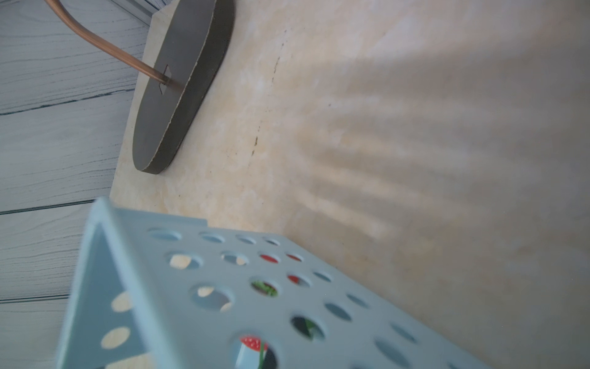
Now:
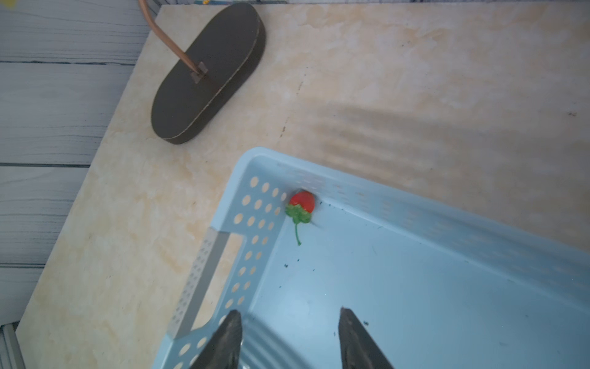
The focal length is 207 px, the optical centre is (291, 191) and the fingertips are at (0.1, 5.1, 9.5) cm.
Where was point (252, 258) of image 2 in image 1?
out of view
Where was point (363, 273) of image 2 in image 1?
out of view
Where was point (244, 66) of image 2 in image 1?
[204, 57]
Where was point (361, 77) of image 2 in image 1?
[375, 17]
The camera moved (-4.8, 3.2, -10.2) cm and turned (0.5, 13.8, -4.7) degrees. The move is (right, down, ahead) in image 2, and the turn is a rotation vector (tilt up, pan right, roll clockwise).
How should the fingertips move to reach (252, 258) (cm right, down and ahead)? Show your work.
In image 1: out of view, so can't triangulate
Depth ≈ 18.8 cm
Right of the camera ≈ -3.6 cm
Down from the camera ≈ 5.6 cm
From the fingertips = (right, down, depth) - fingertips = (-3.6, 5.6, 18.8) - (0.1, 5.1, 9.5) = (-3.7, 0.5, 9.3) cm
Would the fingertips close on that exact spot? no
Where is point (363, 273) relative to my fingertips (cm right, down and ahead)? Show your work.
In image 1: out of view, so can't triangulate
Depth ≈ 17.6 cm
Right of the camera ≈ 6.1 cm
Down from the camera ≈ 6.5 cm
From the fingertips = (right, down, depth) - fingertips = (6.1, 6.5, 17.6) - (0.1, 5.1, 9.5) = (6.0, 1.4, 8.1) cm
Would the fingertips close on that exact spot? no
